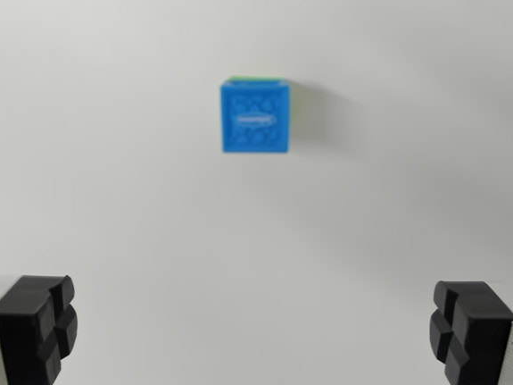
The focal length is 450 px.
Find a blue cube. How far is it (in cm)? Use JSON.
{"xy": [254, 104], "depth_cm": 35.4}
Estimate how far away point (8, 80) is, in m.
0.447
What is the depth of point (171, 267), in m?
0.505
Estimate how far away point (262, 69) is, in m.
0.444
